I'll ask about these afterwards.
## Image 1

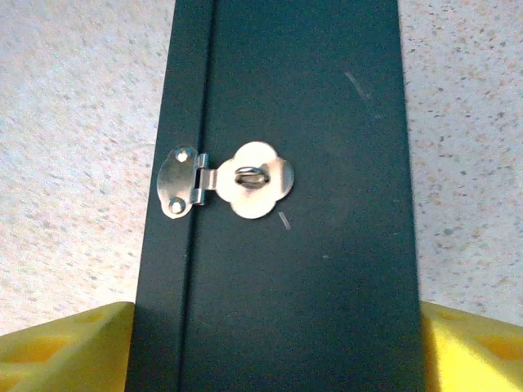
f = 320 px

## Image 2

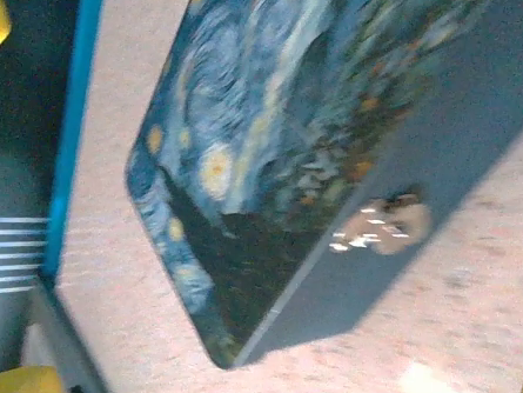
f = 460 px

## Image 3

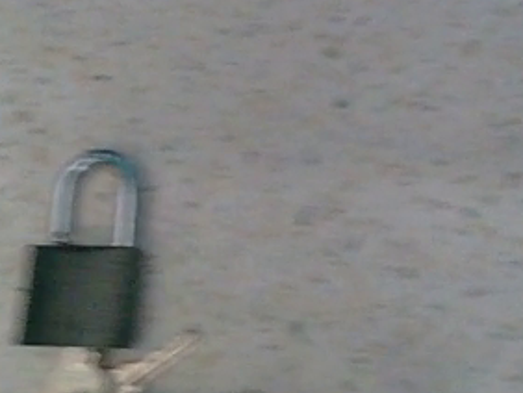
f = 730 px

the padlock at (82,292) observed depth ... 21.3cm.
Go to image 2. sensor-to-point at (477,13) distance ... 10.6cm.
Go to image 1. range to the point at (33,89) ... 31.1cm.
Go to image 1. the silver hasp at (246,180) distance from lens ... 8.9cm.
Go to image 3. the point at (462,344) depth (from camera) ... 19.8cm.
